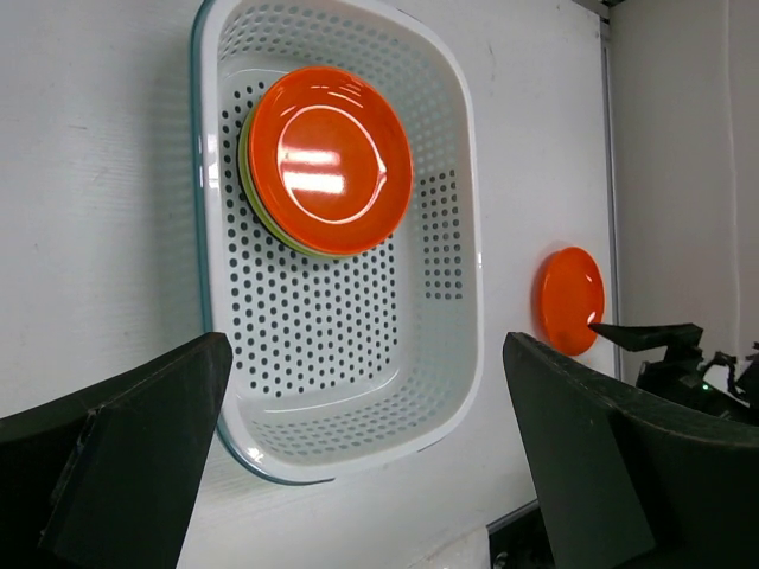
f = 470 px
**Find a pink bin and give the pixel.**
I can't answer that: there isn't a pink bin in the photo.

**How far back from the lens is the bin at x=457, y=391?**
Its depth is about 42.0 cm.

